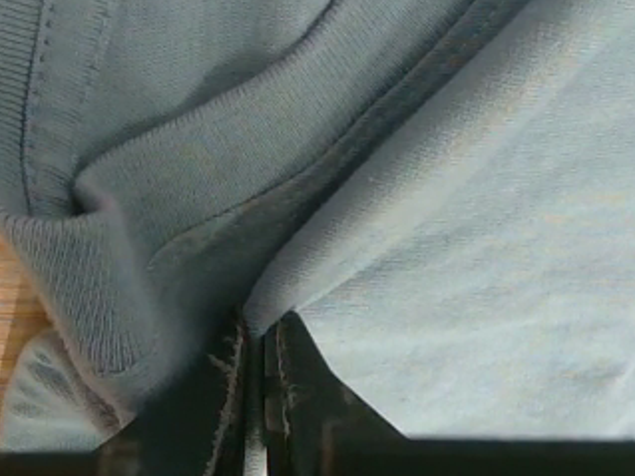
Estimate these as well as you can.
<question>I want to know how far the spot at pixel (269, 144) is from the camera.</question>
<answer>12.4 centimetres</answer>
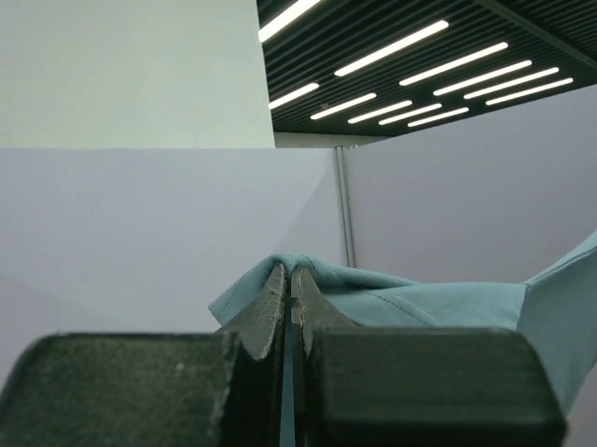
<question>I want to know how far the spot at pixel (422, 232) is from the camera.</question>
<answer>108.5 centimetres</answer>
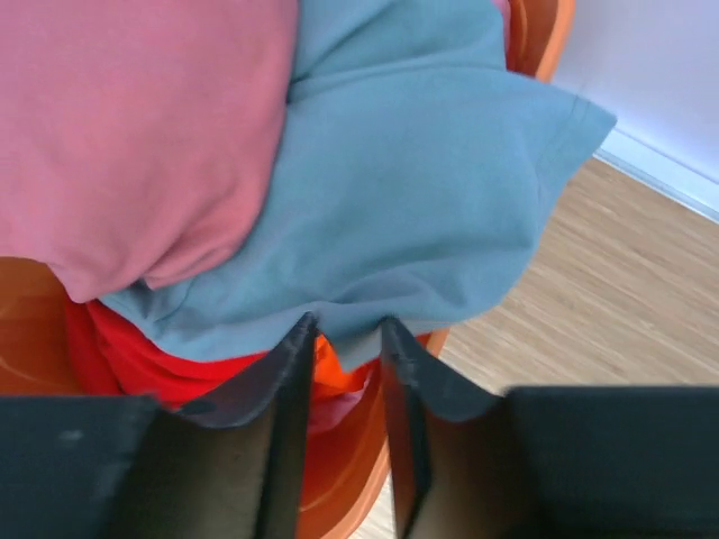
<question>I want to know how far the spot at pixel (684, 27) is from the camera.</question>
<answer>26.1 centimetres</answer>
